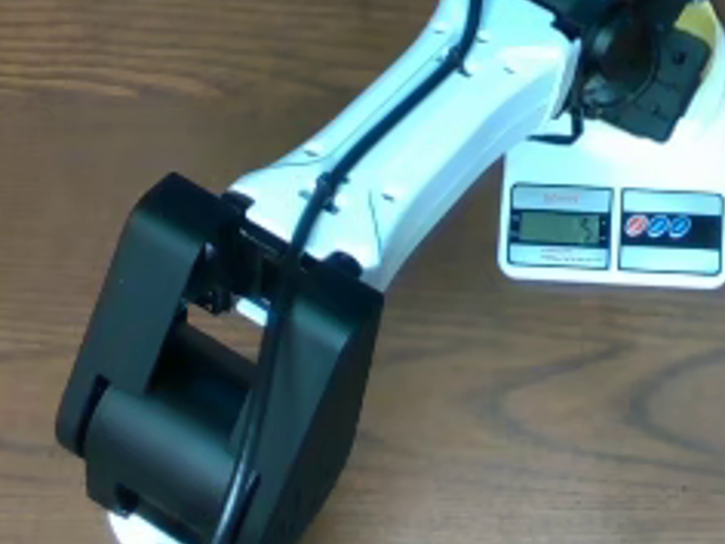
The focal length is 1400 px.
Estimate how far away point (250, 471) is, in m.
0.49
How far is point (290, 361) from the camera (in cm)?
47.1
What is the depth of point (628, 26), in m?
0.65
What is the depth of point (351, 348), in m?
0.47
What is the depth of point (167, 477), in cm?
49.8
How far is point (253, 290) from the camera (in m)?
0.51
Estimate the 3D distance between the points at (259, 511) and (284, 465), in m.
0.02
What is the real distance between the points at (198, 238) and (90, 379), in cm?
7.1
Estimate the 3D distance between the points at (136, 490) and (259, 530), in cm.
5.4
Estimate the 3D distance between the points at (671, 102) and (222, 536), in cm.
38.6
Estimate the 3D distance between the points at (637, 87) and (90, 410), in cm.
37.1
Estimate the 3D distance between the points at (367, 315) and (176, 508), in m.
0.11
